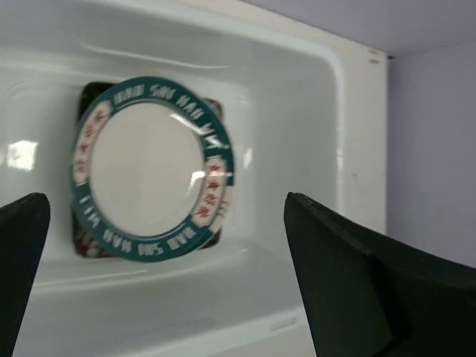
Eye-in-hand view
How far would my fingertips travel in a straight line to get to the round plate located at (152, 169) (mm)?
about 283mm
